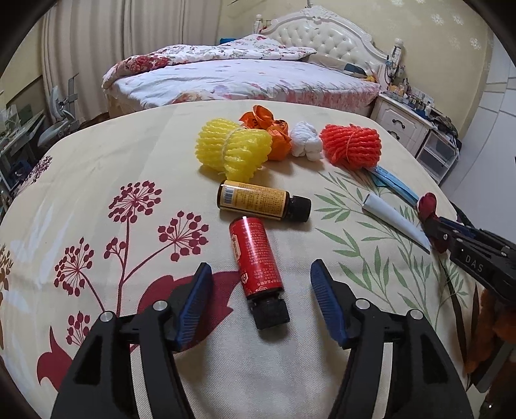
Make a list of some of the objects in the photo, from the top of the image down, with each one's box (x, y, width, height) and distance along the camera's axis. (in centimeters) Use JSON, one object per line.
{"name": "bed", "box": [103, 6, 284, 111], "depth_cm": 65.4}
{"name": "white nightstand", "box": [371, 93, 63, 64], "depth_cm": 116.0}
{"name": "orange plastic bag", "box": [239, 105, 52, 56], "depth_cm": 19.9}
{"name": "yellow foam net", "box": [195, 118, 77, 64], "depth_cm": 15.4}
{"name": "white cloth bundle", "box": [290, 121, 33, 40], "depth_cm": 19.5}
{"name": "yellow bottle", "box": [217, 180, 94, 42], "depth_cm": 14.4}
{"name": "white tube", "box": [362, 193, 69, 59], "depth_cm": 16.7}
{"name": "red bottle", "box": [229, 216, 61, 114], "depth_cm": 10.5}

